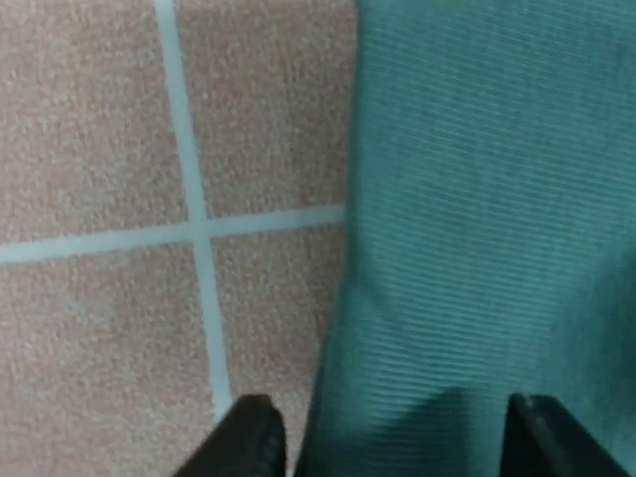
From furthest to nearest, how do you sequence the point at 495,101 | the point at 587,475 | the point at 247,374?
1. the point at 247,374
2. the point at 495,101
3. the point at 587,475

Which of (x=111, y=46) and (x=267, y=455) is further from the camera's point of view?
(x=111, y=46)

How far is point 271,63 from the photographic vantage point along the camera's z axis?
0.13 m

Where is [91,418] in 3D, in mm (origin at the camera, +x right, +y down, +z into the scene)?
(-33, 27, 138)

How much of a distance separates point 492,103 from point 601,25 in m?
0.02

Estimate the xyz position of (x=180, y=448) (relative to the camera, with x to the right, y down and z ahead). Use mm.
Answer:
(-20, 31, 137)

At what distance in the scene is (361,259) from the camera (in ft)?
0.38

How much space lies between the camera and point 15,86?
135 mm

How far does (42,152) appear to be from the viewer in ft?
0.44

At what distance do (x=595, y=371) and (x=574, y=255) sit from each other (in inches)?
0.63

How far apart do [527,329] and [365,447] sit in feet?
0.08

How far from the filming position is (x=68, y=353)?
13.8 cm

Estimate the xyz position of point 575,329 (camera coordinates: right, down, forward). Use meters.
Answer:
(0.033, 0.012, 0.117)

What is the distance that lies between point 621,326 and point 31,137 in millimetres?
87

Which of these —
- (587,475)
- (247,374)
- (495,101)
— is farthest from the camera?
(247,374)

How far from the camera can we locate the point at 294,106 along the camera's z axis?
0.426 feet

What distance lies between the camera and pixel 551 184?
113 millimetres

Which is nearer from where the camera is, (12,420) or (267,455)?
(267,455)

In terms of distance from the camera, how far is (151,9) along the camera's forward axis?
0.13 meters

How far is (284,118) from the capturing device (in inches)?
5.12

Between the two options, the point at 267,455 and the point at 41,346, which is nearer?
the point at 267,455
